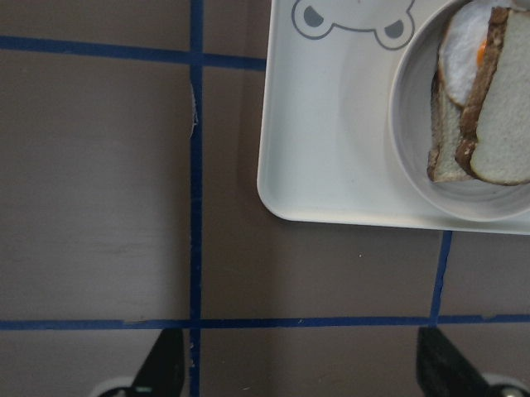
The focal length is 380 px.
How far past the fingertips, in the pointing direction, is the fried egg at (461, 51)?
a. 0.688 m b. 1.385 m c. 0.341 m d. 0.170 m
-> d
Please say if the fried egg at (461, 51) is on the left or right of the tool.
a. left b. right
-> b
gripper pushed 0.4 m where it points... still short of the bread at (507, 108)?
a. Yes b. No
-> b
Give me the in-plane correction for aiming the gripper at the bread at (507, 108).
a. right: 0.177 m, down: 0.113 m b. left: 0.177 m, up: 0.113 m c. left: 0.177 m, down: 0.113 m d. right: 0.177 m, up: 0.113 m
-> d
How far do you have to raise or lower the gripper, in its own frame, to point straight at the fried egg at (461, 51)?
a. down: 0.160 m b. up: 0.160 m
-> b
